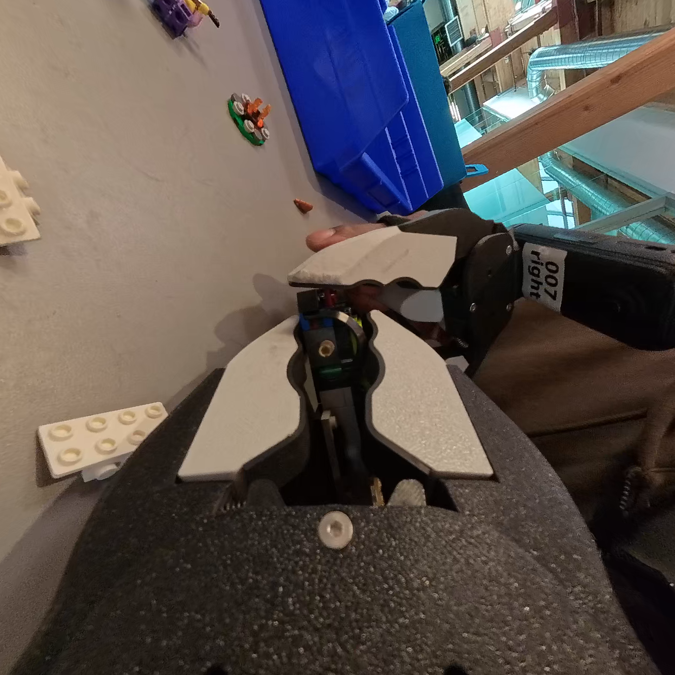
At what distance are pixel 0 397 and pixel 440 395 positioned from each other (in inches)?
4.62

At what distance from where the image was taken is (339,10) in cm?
24.6

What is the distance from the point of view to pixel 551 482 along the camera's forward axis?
0.061 metres

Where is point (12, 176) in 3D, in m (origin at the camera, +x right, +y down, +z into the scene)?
(-0.095, -0.047, 0.083)

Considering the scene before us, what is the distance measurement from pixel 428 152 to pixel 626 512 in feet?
1.471

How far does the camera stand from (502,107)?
4.839 metres

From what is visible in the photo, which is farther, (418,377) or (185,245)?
(185,245)

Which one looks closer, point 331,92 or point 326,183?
point 331,92

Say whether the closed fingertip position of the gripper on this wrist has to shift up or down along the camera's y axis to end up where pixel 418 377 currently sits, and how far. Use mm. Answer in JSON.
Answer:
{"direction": "down", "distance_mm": 22}

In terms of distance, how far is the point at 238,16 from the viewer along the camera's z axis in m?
0.241

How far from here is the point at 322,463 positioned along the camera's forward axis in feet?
0.360

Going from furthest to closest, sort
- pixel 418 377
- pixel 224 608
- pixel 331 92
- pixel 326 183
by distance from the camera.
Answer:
pixel 326 183
pixel 331 92
pixel 418 377
pixel 224 608

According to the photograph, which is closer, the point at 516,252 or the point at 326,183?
the point at 516,252

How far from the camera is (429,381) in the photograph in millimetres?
87

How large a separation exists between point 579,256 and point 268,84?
0.930 ft

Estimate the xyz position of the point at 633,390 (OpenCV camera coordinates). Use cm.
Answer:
(23.7, 4.3, 22.7)

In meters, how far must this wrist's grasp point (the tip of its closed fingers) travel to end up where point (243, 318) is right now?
0.051

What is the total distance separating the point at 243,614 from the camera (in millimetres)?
41

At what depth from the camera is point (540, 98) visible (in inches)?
175.41

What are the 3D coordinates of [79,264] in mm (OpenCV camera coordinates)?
(-88, -25, 96)

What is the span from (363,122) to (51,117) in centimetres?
22.4

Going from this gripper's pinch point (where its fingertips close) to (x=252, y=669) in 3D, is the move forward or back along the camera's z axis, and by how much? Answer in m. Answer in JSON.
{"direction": "back", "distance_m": 0.107}

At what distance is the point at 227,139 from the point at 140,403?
6.78 inches

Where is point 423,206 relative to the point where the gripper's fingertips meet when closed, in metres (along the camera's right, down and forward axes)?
(0.271, -0.403, 0.749)

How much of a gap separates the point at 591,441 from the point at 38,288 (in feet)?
1.107

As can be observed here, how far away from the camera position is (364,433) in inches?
2.95

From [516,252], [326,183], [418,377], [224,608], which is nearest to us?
[224,608]
